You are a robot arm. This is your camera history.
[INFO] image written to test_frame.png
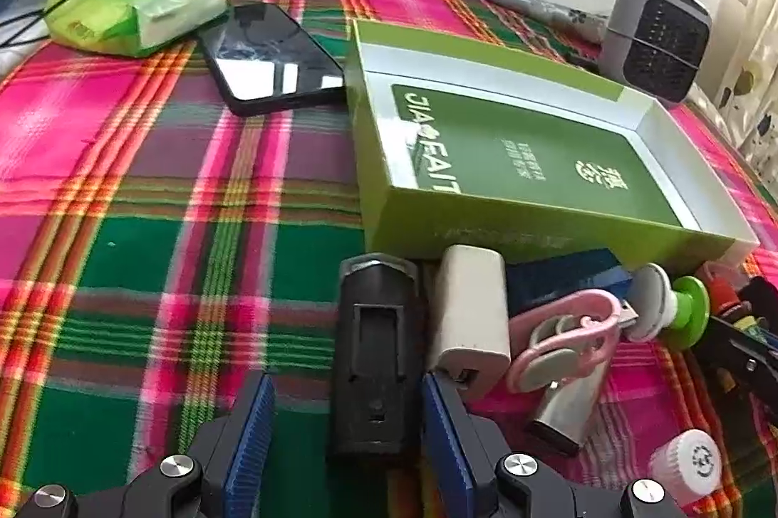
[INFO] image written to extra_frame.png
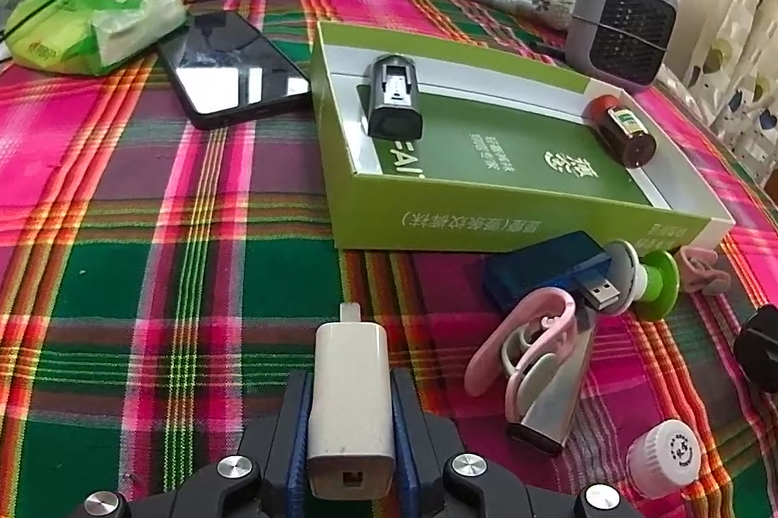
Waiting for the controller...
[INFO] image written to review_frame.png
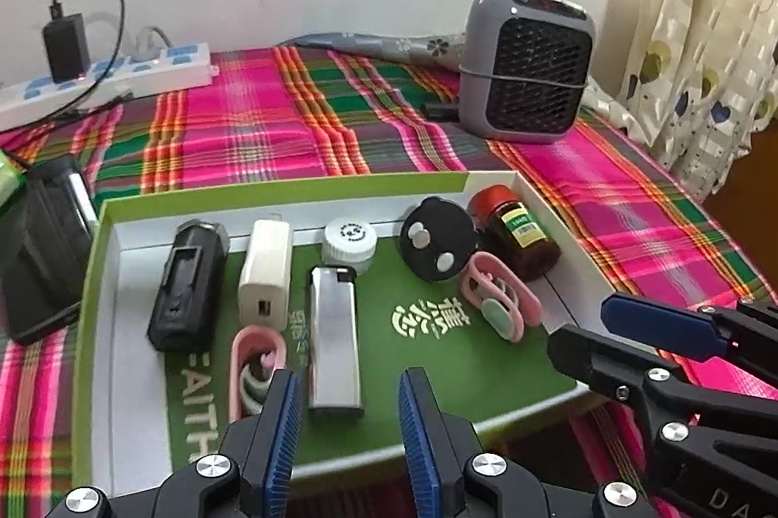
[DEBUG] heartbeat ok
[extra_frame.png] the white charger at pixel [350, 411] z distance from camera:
3.9 in
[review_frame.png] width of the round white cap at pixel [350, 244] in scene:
1.0 in
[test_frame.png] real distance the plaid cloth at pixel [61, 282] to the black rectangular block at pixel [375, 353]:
4.7 in
